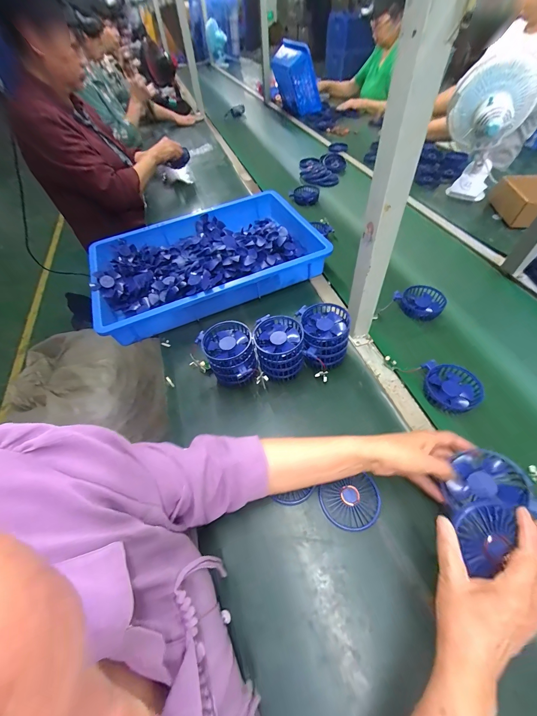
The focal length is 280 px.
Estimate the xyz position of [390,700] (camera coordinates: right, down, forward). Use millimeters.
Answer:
(134, 374, 306)

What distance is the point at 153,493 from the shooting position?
273 millimetres

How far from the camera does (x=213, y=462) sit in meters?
0.342

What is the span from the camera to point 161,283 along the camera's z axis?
0.667 meters

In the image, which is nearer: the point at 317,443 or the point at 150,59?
the point at 317,443

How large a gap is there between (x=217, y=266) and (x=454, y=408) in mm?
542

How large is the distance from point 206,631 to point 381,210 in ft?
1.704

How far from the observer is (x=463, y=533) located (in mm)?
300

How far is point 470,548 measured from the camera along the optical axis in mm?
294

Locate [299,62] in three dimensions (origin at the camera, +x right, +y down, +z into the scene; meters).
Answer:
(0.142, -1.366, 1.292)

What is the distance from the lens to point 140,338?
63.4 cm

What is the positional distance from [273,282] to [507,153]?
4.142ft

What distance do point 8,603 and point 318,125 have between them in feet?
5.691

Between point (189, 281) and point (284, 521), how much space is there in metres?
0.507

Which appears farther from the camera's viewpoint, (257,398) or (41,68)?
(41,68)

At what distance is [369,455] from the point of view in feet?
1.194

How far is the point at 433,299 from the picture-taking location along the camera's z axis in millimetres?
622

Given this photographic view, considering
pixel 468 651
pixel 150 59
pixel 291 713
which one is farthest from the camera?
pixel 150 59

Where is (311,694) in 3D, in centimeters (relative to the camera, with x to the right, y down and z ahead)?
(4.9, 38.2, 31.7)

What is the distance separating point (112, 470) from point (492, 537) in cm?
38.3

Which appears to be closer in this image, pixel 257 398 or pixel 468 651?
pixel 468 651

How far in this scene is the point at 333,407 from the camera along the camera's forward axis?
53.2cm

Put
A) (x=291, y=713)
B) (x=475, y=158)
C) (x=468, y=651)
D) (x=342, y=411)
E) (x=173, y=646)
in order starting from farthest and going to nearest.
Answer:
(x=475, y=158)
(x=342, y=411)
(x=291, y=713)
(x=468, y=651)
(x=173, y=646)
